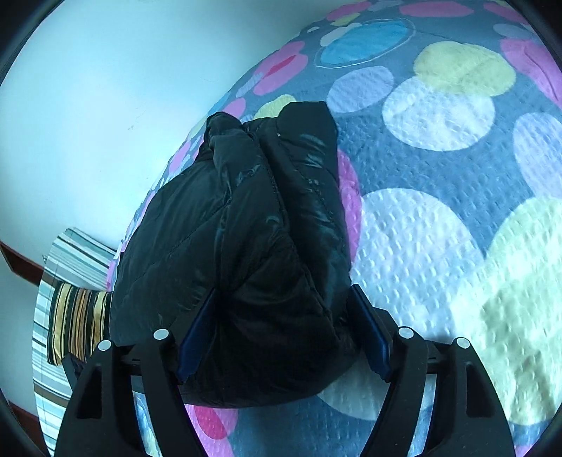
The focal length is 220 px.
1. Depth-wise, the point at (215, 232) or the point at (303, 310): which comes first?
The point at (303, 310).
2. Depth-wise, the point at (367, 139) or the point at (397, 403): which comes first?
The point at (397, 403).
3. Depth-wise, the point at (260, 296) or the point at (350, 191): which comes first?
The point at (260, 296).
